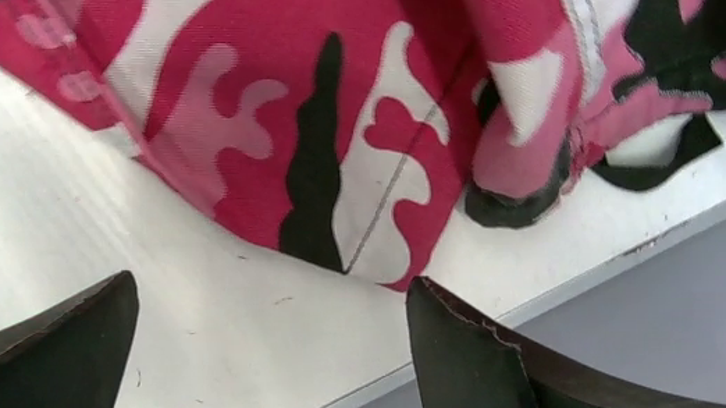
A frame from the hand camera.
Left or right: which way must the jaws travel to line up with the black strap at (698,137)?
Right, as far as I can tell.
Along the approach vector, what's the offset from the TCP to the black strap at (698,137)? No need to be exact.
7 centimetres in the pointing direction.
